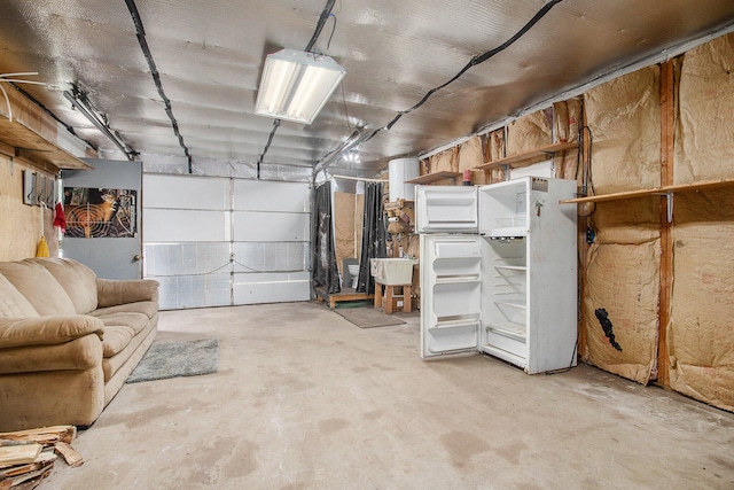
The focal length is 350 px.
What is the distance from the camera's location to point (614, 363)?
2.99m

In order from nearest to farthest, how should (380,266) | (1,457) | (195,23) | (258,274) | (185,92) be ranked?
1. (1,457)
2. (195,23)
3. (185,92)
4. (380,266)
5. (258,274)

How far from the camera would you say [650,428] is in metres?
2.12

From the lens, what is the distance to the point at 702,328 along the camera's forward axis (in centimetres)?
245

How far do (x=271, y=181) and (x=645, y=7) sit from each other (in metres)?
5.82

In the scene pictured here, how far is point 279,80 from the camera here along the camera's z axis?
3.04 metres

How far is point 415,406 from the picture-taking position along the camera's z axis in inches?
95.3

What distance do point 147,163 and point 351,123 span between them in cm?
396

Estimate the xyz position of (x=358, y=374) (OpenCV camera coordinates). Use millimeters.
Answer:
(-74, 1115, 3020)

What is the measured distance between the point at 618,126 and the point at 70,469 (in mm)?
4330

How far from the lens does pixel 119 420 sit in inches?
88.2

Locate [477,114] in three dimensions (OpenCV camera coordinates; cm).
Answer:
(128, -151, 405)

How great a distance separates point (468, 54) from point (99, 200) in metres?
4.67

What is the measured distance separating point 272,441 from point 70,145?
507 centimetres

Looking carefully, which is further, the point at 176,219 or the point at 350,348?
the point at 176,219

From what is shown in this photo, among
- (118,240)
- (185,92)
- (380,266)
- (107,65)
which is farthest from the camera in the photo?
(380,266)

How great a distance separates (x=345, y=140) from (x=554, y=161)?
112 inches

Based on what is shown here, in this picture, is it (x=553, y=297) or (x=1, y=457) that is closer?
(x=1, y=457)

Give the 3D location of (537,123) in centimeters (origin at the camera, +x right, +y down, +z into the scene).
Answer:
(180, -129, 371)

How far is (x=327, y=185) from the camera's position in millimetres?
6328

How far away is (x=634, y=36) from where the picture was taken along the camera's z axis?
2.54m

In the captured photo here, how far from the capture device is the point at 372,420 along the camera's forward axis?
2.23 m

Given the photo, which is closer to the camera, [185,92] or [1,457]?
[1,457]
